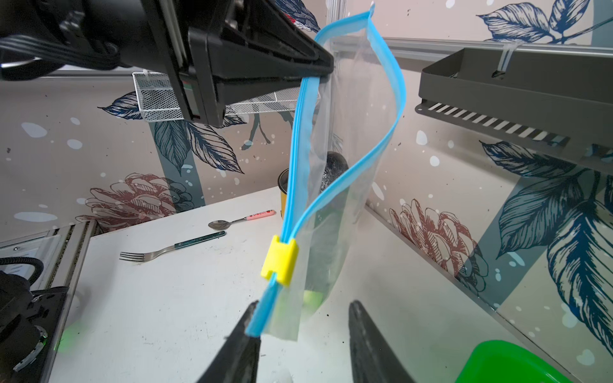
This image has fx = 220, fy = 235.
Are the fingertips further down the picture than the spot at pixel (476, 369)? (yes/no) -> No.
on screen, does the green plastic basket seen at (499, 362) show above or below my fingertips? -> Below.
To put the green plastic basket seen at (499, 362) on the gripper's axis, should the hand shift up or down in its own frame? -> Down.
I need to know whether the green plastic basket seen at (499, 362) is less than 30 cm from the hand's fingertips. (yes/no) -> No.
